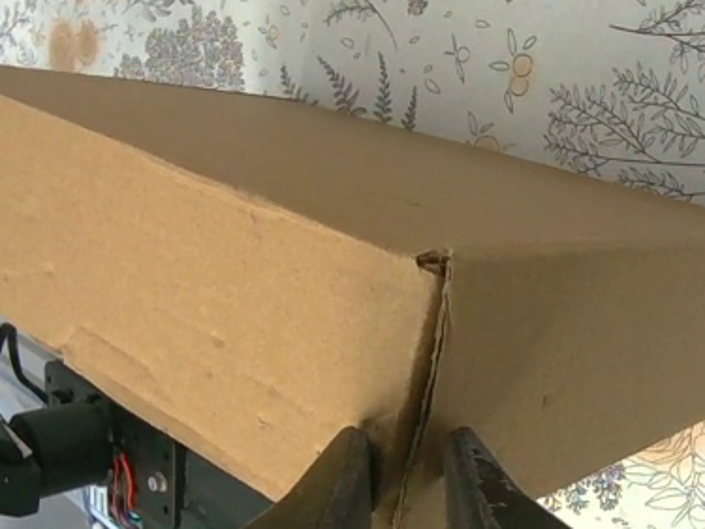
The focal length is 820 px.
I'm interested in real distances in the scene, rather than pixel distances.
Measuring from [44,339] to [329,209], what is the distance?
0.336 feet

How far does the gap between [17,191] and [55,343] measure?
1.83 inches

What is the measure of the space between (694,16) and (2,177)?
22.7 cm

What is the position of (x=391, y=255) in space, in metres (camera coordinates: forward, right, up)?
(0.139, 0.007, 0.001)

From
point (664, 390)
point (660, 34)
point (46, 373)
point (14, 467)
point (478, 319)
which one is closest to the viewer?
point (478, 319)

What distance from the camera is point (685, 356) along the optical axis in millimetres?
210

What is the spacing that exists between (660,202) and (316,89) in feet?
0.68

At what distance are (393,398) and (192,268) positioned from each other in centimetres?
6.1

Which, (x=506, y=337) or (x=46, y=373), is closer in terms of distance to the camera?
(x=506, y=337)

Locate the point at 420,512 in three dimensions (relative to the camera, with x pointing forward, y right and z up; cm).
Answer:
(14.5, 1.2, -4.5)

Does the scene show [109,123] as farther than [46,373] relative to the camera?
No

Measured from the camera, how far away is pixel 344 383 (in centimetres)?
14.6

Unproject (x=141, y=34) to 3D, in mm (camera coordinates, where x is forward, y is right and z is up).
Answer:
(541, -132, 144)

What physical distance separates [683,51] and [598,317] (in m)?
0.15

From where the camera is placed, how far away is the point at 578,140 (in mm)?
313

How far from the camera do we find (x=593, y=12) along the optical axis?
30.6 cm

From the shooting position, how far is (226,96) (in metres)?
0.35

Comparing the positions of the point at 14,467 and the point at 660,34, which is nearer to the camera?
the point at 660,34

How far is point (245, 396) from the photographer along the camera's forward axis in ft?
0.54

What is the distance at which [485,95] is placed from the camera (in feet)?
1.13

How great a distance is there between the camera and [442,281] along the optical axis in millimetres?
133

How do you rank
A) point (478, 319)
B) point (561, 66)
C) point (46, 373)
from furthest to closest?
point (46, 373), point (561, 66), point (478, 319)

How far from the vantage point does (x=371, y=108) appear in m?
0.39
